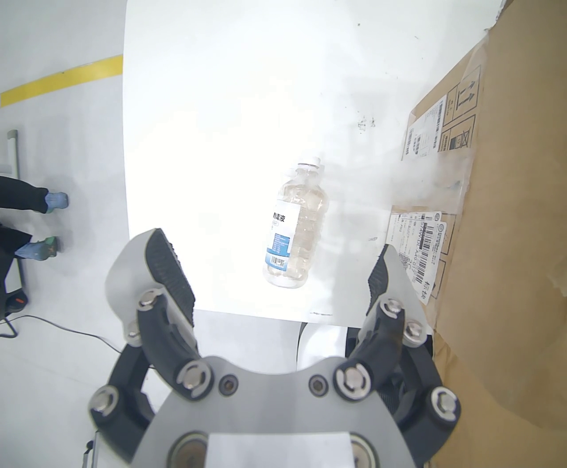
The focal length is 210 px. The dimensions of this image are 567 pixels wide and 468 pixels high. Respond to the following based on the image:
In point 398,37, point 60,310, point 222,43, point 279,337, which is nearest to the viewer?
point 398,37

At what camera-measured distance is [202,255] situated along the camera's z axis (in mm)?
373

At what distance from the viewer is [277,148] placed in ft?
1.060

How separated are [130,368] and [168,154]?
0.364m

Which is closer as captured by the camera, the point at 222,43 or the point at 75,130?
the point at 222,43

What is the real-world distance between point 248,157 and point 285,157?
5.9cm

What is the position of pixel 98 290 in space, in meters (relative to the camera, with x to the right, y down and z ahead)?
(-1.028, 0.311, 1.177)

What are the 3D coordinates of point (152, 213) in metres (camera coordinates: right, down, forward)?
(-0.224, -0.041, 0.378)

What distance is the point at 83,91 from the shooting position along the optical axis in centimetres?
102.1

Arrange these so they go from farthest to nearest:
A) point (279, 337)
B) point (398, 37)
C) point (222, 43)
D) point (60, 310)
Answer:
point (60, 310) → point (279, 337) → point (222, 43) → point (398, 37)

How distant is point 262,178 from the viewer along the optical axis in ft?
1.096

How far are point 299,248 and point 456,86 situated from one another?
0.222m

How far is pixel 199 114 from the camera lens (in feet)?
1.102

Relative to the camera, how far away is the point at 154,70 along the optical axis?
338 mm

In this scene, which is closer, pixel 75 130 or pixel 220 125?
pixel 220 125

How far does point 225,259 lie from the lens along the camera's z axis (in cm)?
36.6

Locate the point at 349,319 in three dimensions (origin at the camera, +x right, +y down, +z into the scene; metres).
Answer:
(0.122, 0.137, 0.345)

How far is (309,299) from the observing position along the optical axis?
351 millimetres

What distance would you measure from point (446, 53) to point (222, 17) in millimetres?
334

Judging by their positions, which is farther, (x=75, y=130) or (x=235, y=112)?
(x=75, y=130)

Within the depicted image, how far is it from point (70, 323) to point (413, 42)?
196.3cm

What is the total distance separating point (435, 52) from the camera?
267mm

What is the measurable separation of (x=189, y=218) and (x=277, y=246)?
180mm
